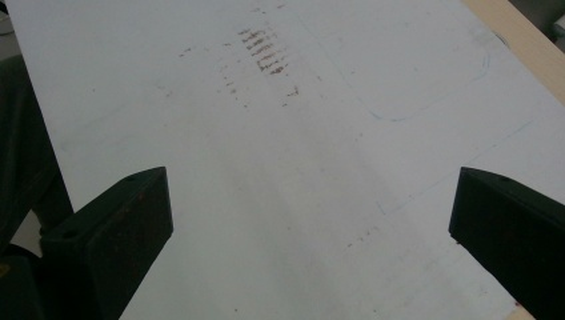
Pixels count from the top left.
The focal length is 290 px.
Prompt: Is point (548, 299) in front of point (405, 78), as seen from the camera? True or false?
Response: True.

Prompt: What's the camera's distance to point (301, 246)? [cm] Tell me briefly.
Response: 26 cm, roughly.

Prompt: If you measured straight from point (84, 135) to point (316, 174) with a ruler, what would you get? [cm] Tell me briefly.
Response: Approximately 23 cm.

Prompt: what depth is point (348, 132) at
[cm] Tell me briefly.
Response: About 30 cm.

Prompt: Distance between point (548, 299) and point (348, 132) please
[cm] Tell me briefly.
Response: roughly 24 cm

